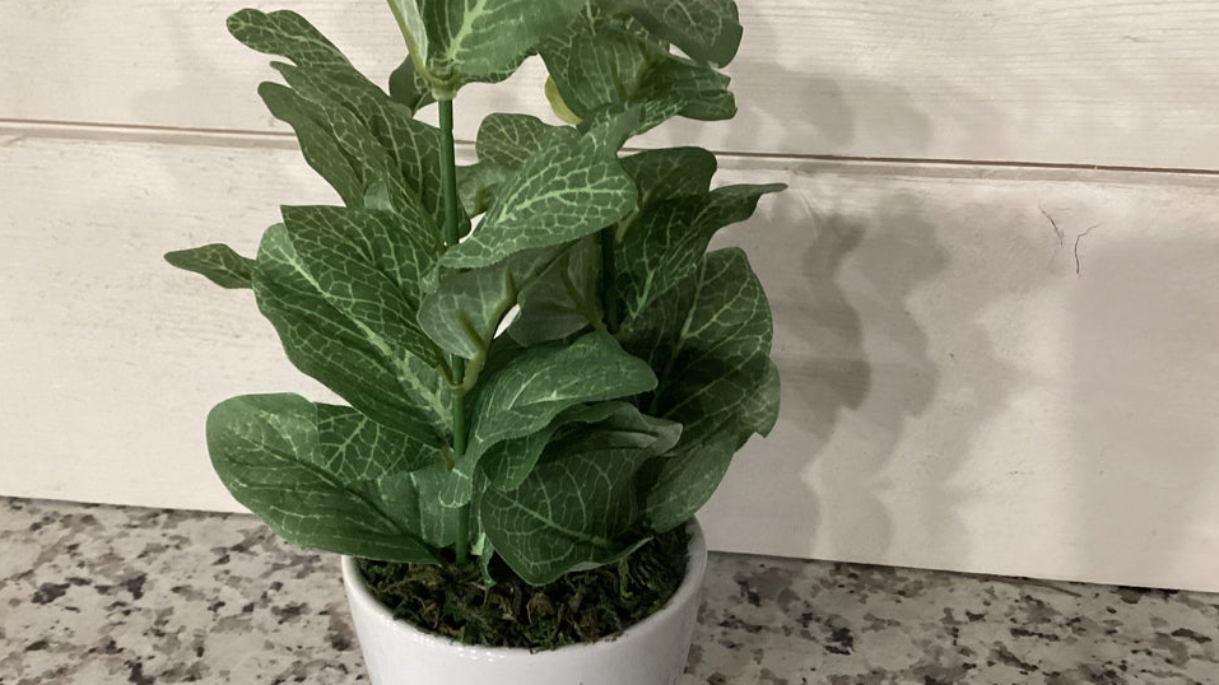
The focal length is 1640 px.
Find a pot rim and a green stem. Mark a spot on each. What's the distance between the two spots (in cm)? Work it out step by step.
Pot rim: at (543, 656), depth: about 41.1 cm
Green stem: at (457, 360), depth: about 40.6 cm
Gap in the image plane: about 7.7 cm
Depth gap = 41.1 - 40.6 = 0.5 cm
Distance = sqrt(gap in the image plane^2 + depth gap^2) = sqrt(7.7^2 + 0.5^2) = 7.7 cm
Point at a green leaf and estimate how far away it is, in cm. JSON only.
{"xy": [705, 376], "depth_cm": 44.0}
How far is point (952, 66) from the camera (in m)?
0.517
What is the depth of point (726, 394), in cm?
43.7
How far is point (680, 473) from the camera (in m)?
0.428
